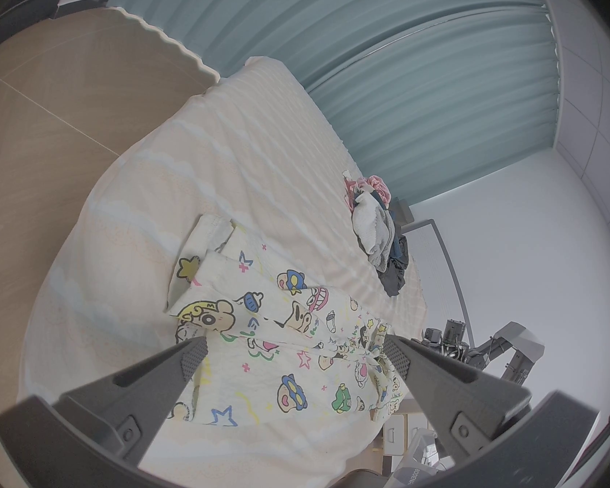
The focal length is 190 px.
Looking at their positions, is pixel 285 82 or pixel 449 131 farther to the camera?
pixel 449 131

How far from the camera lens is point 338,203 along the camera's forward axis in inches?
22.07

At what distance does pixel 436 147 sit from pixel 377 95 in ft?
2.60

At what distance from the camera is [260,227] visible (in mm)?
240

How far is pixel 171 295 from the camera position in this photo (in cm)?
11.8

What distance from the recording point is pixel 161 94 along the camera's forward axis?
58.9 centimetres

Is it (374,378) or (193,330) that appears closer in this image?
(193,330)

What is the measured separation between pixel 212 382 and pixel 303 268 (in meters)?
0.20

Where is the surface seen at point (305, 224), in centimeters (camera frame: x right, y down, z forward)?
(0.0, -3.5, 34.3)

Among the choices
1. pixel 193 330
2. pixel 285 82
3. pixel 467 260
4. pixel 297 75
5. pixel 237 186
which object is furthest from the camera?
pixel 467 260

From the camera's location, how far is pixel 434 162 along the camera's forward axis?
1.59 metres

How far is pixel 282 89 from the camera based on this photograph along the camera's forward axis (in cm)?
57.4

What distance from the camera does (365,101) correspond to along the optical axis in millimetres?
1166

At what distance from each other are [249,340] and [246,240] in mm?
93

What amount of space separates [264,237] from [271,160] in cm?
16.8

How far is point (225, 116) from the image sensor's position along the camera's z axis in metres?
0.26

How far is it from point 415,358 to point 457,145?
7.125ft

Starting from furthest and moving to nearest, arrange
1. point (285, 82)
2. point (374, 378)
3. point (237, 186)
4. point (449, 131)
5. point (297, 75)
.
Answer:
point (449, 131) → point (297, 75) → point (285, 82) → point (374, 378) → point (237, 186)

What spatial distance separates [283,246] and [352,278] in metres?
0.24

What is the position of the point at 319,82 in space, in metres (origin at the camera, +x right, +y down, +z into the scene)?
(0.112, -1.096, 1.043)

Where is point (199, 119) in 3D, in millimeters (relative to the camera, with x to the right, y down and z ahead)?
(-147, -177, 214)

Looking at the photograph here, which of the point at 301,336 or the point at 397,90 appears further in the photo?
the point at 397,90

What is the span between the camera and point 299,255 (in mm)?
292
